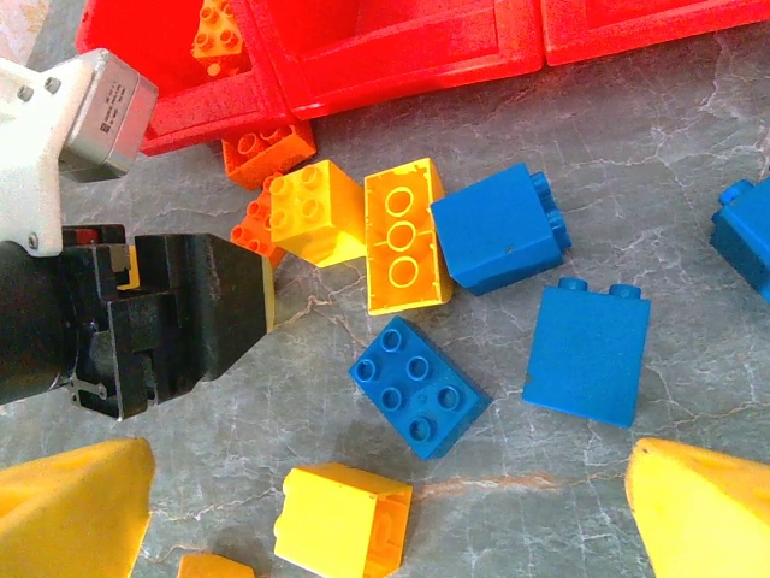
Prompt: gripper left of the yellow brick near <341, 526>?
[A] Yes
[B] No
Response: B

Prompt: For reaching the studs-up blue brick near <413, 384>, does the yellow brick near <341, 526> go up or down in the picture?
[A] down
[B] up
Response: B

